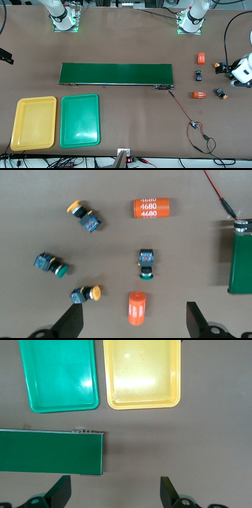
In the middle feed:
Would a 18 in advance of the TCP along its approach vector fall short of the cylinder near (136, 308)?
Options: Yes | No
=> No
